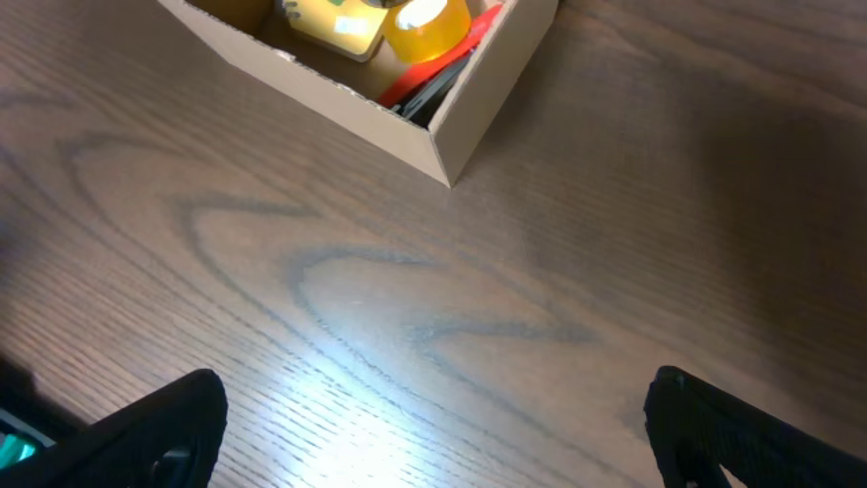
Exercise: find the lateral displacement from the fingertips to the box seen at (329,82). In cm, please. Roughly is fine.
Best guess: 5 cm left.
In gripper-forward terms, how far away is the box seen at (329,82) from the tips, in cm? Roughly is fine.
Around 14 cm forward.
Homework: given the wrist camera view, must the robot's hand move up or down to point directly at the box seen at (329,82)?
That's a move up.
